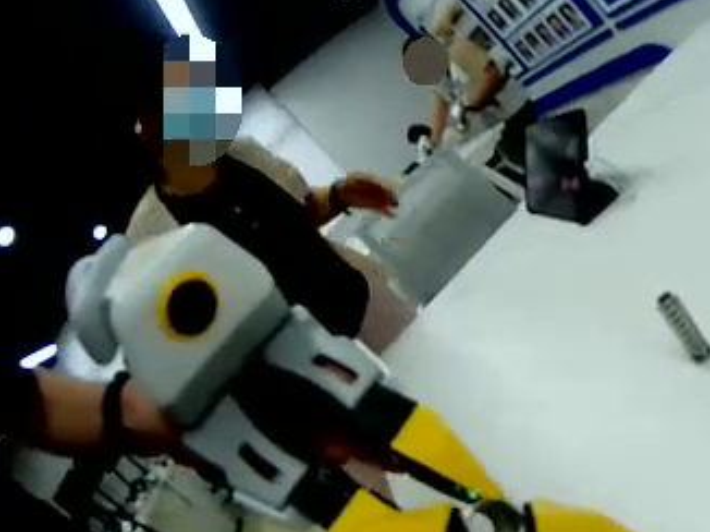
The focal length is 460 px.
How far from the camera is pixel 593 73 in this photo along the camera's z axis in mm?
2749

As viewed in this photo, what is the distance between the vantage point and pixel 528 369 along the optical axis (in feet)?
1.303

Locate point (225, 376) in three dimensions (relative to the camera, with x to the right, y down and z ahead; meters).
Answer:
(-0.058, 0.045, 0.190)

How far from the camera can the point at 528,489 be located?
28.0cm

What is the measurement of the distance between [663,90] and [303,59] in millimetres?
4498

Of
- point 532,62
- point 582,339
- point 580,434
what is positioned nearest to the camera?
point 580,434

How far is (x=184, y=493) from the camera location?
9.500 ft

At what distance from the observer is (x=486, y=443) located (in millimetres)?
364

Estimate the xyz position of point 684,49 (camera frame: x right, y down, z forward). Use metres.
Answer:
(0.696, -0.517, 0.748)

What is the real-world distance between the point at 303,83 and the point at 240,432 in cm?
488.1

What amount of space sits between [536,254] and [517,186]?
1657mm

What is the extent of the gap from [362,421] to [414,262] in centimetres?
135.1

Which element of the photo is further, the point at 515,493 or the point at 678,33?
the point at 678,33

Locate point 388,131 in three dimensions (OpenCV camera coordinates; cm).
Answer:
(30.1, -138.2, 461.6)

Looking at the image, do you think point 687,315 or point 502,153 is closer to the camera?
point 687,315

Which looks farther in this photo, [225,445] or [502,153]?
[502,153]

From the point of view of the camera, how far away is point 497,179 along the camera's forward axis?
6.857ft

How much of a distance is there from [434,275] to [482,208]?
274 mm

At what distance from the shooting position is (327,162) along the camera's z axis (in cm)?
465.5

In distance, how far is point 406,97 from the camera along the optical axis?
15.042ft

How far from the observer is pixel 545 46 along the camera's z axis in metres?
2.951

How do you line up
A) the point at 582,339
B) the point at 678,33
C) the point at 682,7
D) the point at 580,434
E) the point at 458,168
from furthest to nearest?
the point at 678,33, the point at 682,7, the point at 458,168, the point at 582,339, the point at 580,434

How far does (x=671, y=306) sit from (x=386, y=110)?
467.9cm
